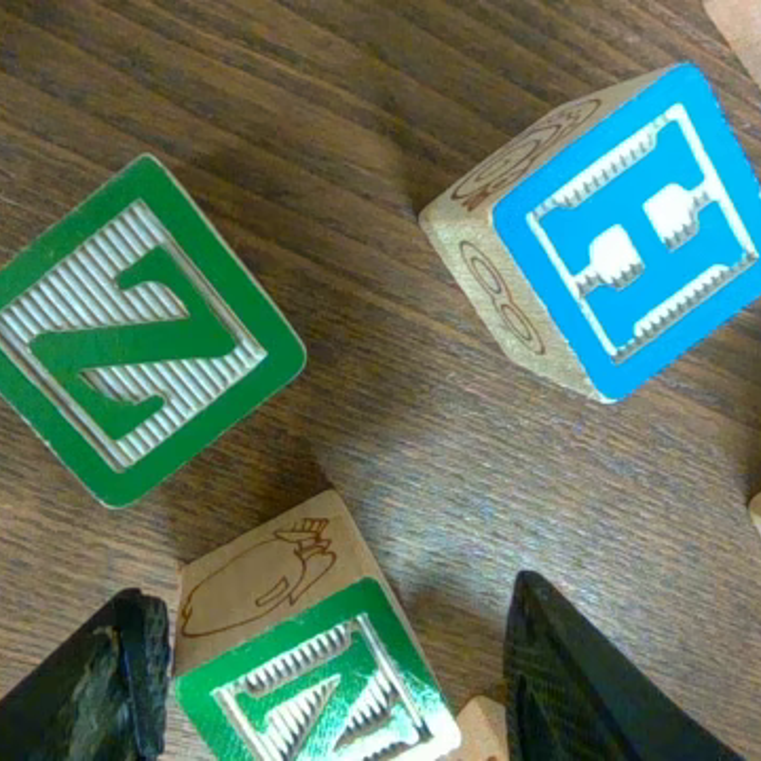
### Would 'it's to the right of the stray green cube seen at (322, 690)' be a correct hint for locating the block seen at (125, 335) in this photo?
no

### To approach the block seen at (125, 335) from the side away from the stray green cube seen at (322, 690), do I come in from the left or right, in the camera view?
left

